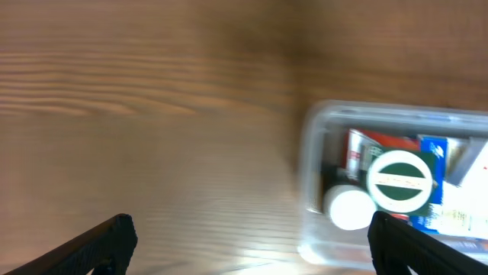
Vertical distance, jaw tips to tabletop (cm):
20.4
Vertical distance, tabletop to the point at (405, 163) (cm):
6.6
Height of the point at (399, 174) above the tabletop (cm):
6.7
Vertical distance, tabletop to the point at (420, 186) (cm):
6.7
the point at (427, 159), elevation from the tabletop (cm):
6.2
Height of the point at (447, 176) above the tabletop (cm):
3.3
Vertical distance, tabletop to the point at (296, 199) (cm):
0.0
